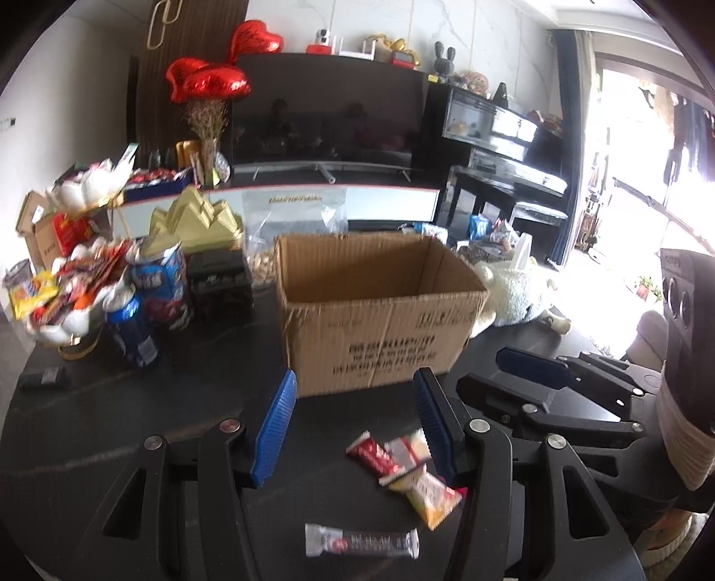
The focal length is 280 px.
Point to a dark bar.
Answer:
[362, 541]

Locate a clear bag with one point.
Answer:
(291, 215)

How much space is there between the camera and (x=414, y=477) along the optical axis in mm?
236

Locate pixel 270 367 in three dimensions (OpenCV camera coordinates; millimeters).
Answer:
(-116, 88, 361)

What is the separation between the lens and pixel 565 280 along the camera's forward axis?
177.1cm

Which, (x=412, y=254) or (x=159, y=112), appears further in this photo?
(x=159, y=112)

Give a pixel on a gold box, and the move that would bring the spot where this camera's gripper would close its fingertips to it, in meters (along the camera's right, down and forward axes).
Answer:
(197,219), offset (-0.281, -0.186, 0.288)

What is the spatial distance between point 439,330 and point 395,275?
0.476ft

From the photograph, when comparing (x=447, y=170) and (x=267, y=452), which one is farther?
(x=447, y=170)

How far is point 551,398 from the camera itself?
34.8 centimetres

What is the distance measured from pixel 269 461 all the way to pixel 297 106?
169.3cm

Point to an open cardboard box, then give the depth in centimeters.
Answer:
(380, 313), 26.3 centimeters

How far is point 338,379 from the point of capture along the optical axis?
0.320 meters

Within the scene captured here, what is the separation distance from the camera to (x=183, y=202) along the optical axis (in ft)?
1.320

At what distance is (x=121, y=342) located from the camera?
0.272 m

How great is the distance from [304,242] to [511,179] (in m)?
1.721

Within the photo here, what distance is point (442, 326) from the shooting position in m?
0.302

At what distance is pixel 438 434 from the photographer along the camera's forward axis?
78 mm

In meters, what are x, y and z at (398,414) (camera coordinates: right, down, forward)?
(0.056, 0.140, 0.325)

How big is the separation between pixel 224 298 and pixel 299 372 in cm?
20.5

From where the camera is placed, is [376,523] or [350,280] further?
[350,280]
